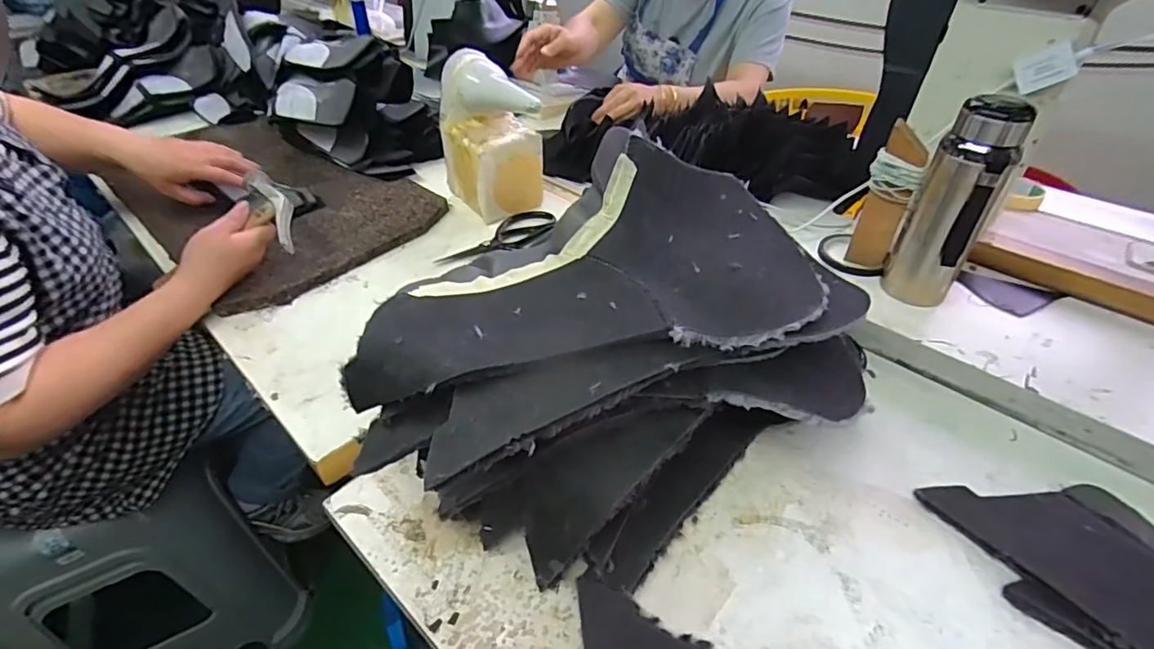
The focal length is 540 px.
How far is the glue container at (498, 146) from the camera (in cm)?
78.6
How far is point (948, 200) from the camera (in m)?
0.56
